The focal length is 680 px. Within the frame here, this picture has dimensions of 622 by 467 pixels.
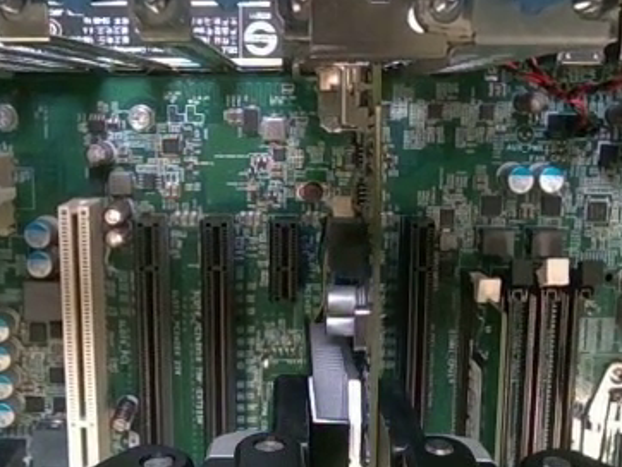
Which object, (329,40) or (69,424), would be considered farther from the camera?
(69,424)

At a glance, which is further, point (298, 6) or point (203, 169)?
point (203, 169)

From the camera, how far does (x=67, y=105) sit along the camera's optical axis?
0.20 metres

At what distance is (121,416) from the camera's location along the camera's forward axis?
214 millimetres

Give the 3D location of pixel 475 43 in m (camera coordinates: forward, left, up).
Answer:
(0.096, -0.024, 0.027)

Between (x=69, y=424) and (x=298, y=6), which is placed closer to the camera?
(x=298, y=6)

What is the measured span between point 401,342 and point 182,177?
86mm

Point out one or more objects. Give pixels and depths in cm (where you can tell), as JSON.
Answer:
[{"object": "motherboard", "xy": [219, 141], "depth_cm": 20.4}, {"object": "gpu", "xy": [344, 339]}]

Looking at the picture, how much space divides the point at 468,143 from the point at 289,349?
3.36 inches

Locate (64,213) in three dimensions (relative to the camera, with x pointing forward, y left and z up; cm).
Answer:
(19.4, 7.2, 0.6)

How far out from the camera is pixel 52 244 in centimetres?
20.4

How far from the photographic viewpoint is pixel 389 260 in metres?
0.21

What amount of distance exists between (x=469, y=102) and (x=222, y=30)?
0.256 feet

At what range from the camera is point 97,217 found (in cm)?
19.9

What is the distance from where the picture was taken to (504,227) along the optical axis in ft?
0.70

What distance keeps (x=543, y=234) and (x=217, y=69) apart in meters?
0.11

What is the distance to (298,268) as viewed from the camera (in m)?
0.21

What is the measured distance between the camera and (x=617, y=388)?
0.22 metres
